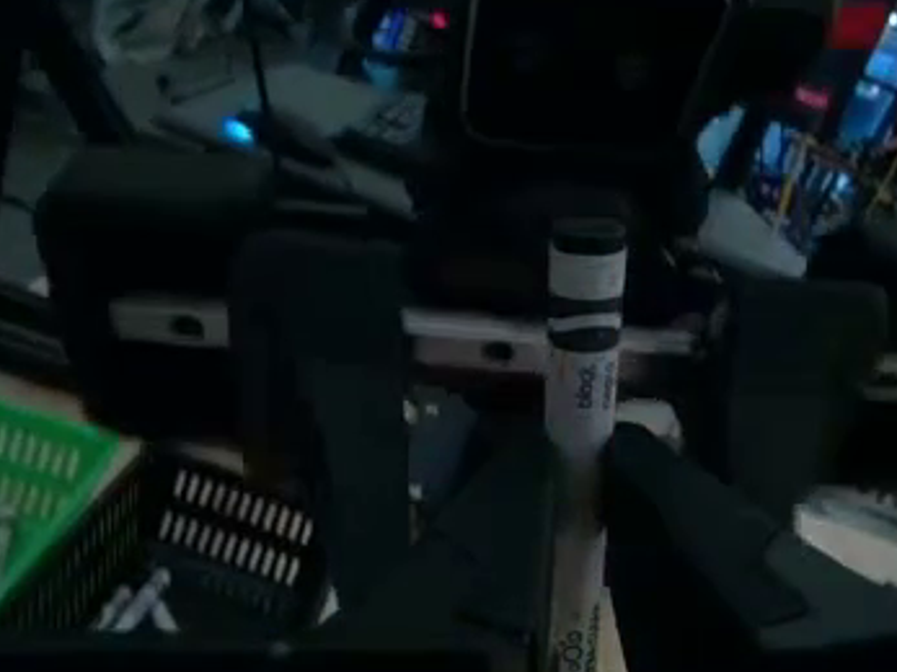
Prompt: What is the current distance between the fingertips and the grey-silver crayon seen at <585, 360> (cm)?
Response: 1.9 centimeters

